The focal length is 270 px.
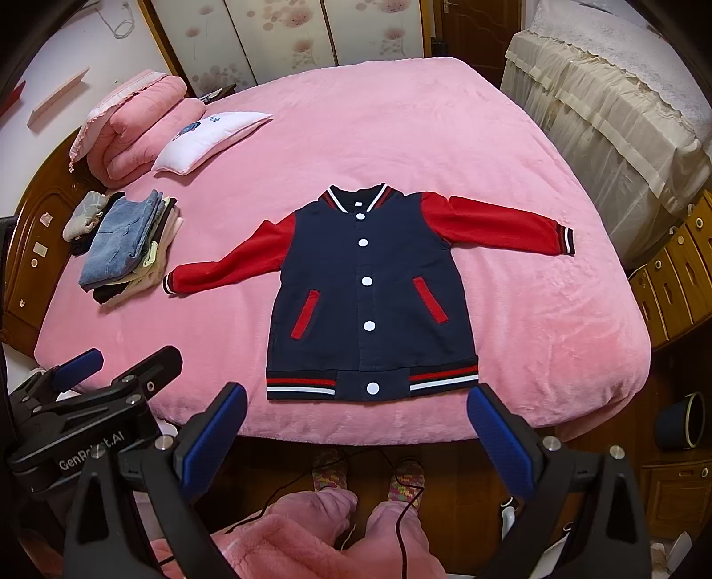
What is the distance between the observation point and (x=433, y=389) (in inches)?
14.34

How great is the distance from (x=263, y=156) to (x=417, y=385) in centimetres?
75.4

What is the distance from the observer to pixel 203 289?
0.52 m

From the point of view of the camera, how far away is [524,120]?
1.994 ft

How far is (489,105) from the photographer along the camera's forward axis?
67.0 centimetres

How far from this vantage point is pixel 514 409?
0.35m

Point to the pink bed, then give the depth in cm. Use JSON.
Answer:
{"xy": [401, 134], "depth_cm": 64.0}

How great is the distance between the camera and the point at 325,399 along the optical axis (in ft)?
1.25

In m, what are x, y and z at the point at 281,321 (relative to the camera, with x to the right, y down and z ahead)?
(-0.123, 0.025, 0.440)

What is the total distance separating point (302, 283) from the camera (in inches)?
18.31

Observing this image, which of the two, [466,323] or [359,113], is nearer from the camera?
[466,323]

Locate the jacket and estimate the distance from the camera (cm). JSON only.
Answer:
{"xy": [370, 290], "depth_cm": 43.5}

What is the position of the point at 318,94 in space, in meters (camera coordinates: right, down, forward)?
(-0.157, -0.893, 0.898)

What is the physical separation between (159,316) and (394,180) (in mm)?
611

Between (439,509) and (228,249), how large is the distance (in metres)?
0.97

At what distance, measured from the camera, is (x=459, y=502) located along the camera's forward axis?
682 mm

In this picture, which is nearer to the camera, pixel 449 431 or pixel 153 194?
pixel 449 431

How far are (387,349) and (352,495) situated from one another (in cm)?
59.7

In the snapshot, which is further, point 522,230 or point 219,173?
point 219,173
